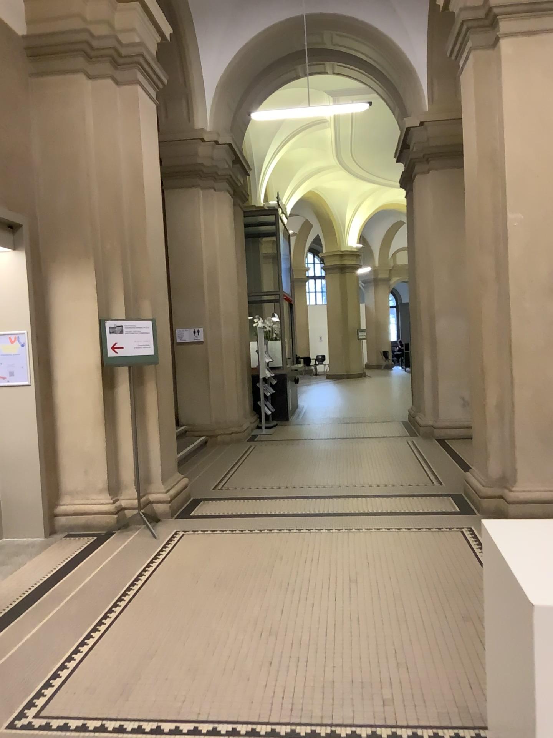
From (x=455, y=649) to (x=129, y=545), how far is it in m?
2.70

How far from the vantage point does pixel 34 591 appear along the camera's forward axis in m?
3.97

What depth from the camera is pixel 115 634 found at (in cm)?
335

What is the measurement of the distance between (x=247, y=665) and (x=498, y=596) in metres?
1.76

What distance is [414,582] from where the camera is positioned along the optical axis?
3.84 metres

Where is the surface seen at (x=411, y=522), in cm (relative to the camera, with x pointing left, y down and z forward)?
(-108, 124, 494)

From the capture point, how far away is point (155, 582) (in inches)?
159

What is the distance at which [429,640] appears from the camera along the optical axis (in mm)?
3129

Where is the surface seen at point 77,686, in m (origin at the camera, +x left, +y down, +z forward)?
(0.93, 1.48, 2.85)

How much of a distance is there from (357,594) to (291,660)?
2.76ft

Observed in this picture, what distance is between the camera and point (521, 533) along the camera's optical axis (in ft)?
5.60

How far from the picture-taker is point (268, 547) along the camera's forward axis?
181 inches

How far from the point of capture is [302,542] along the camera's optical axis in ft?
15.4

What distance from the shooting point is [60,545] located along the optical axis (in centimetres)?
493

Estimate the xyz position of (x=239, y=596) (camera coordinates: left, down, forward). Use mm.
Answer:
(236, 1408, 3771)
